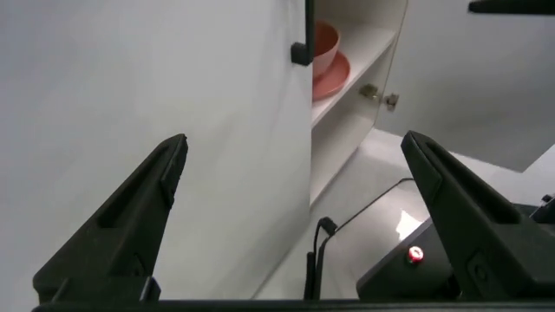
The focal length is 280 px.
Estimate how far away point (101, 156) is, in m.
0.17
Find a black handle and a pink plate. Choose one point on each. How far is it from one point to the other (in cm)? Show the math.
Black handle: at (301, 48), depth ~ 28.4 cm
Pink plate: at (328, 83), depth ~ 50.7 cm
Offset in the image plane ~ 7.3 cm
Depth offset = 50.7 - 28.4 = 22.3 cm
Total distance = sqrt(offset in the image plane**2 + depth offset**2) = sqrt(7.3**2 + 22.3**2) = 23.5 cm
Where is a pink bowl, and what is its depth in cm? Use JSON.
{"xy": [326, 34], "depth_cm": 52.1}
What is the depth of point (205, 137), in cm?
24.3
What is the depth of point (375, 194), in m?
0.83
